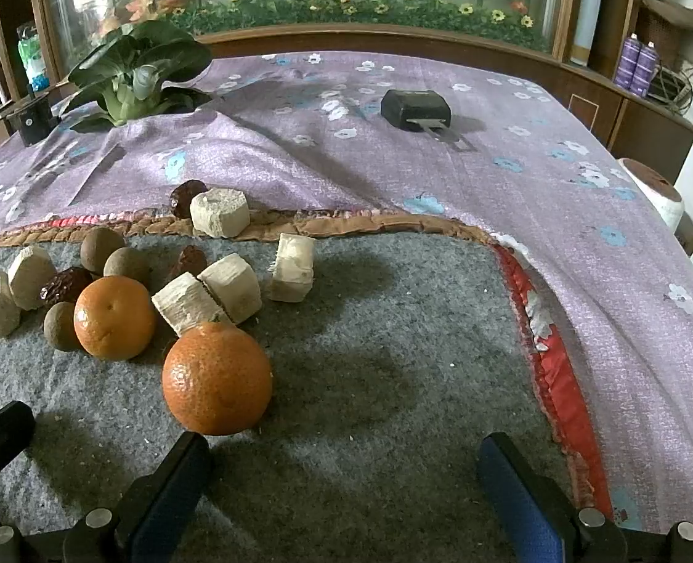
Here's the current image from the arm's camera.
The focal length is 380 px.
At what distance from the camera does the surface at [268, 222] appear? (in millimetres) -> 182
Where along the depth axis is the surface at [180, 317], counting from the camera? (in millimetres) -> 119
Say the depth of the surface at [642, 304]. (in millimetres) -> 159
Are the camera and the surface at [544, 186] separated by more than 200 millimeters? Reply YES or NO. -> YES
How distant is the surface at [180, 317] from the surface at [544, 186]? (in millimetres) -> 243
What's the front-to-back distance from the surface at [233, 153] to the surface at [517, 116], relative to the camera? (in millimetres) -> 128
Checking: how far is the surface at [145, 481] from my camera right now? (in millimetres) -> 73
